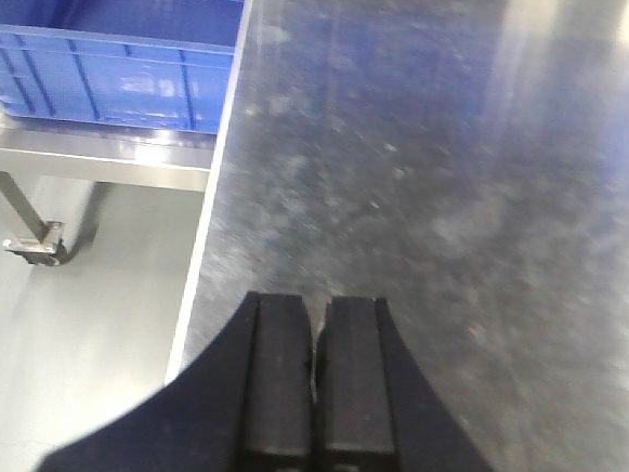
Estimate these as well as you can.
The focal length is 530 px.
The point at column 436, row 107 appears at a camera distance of 319 millimetres.
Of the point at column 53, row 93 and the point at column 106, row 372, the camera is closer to the point at column 53, row 93.
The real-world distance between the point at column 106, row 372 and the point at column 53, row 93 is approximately 535 millimetres.
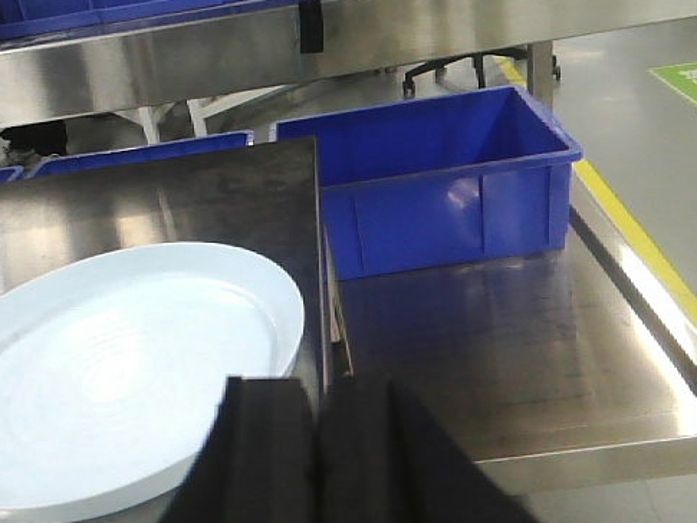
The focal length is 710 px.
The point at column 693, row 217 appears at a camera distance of 1979 millimetres.
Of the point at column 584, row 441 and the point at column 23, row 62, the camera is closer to the point at column 23, row 62.
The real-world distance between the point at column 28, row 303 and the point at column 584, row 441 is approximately 618 millimetres.
